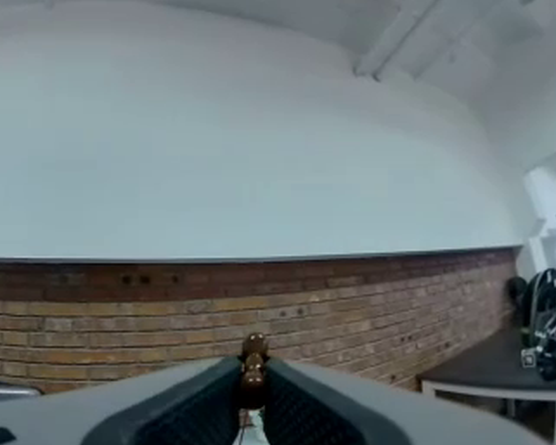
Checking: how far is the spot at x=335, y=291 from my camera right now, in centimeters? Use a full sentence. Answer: The camera sees the spot at x=335, y=291 at a depth of 121.8cm.
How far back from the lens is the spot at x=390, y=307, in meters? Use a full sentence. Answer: The distance between the lens and the spot at x=390, y=307 is 1.314m.
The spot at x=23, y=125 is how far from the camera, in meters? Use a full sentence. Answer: The spot at x=23, y=125 appears at a camera distance of 0.779m.
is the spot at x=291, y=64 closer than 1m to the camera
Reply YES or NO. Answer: NO
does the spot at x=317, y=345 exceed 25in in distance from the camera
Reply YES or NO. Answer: YES
